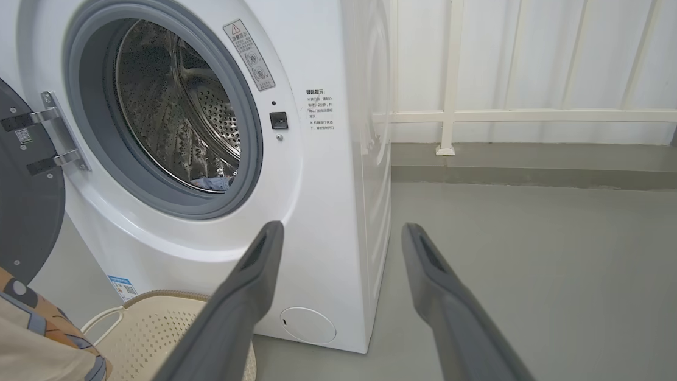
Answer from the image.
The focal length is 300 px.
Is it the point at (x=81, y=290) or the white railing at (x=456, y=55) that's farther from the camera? The white railing at (x=456, y=55)
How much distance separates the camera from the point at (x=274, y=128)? 37.0 centimetres
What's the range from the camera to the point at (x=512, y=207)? 91.4 centimetres
